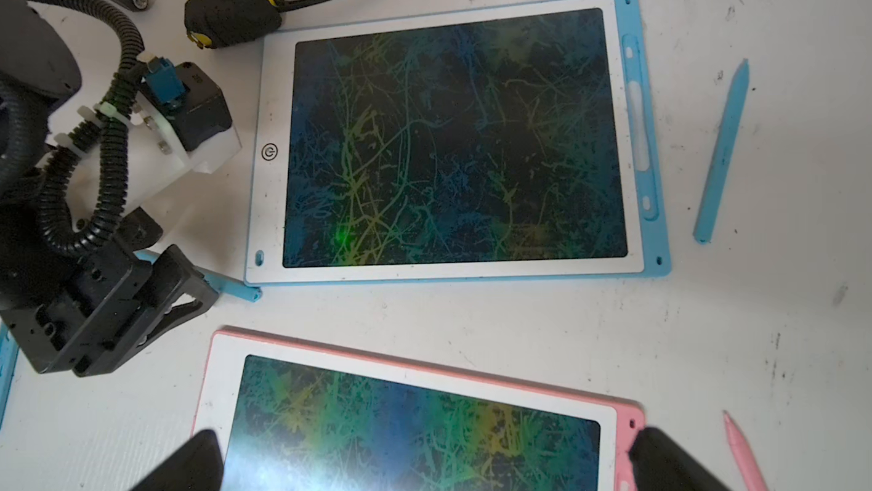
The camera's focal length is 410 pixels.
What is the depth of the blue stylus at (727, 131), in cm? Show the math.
Real size ≈ 12.1 cm
Edges: (700, 242), (746, 59)
Size in the image = sqrt((746 - 700)^2 + (242 - 59)^2) = 189 px
Depth = focal length * real size / size in the image = 410 * 12.1 / 189 = 26.2 cm
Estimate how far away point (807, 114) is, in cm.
26.0
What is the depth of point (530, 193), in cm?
27.5
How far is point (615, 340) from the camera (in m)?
0.252
